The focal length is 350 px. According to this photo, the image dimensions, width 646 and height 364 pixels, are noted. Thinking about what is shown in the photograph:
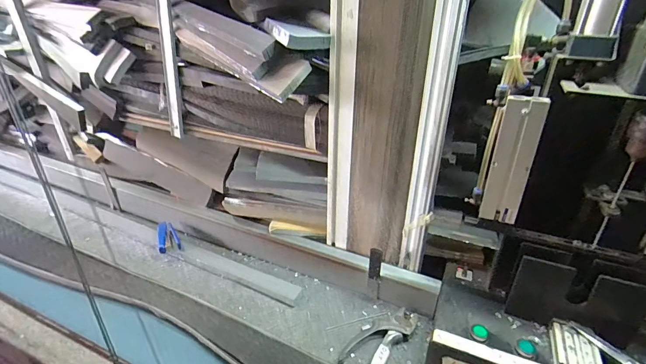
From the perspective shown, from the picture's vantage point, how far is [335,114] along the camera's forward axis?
26.47 inches

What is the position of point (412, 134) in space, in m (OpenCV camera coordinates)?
(0.159, -0.084, 0.616)

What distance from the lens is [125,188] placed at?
1.083 meters

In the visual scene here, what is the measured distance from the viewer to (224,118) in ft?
2.803

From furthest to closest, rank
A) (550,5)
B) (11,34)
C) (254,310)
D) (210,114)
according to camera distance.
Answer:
1. (11,34)
2. (210,114)
3. (254,310)
4. (550,5)

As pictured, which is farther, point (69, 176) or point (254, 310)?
point (69, 176)

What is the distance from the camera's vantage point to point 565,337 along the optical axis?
0.569 m

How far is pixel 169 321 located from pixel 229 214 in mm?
317

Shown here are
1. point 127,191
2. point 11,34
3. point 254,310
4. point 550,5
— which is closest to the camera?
point 550,5

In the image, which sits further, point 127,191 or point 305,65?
point 127,191

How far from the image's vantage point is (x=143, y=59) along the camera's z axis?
92.6 centimetres

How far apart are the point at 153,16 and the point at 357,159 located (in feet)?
2.232

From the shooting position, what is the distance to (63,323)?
2.326 feet

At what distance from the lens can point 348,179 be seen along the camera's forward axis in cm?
72.1

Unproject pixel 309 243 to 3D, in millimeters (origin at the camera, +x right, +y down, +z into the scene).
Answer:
(-32, 147, 833)

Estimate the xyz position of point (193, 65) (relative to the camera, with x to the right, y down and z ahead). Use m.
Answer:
(-0.320, -0.289, 0.863)

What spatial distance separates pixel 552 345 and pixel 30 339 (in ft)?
3.142

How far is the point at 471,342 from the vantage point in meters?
0.579

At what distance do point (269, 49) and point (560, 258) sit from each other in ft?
2.021

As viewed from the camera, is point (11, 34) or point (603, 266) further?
point (11, 34)

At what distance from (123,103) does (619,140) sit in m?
1.174

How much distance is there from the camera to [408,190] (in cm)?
66.8

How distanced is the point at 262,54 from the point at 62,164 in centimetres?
110.5
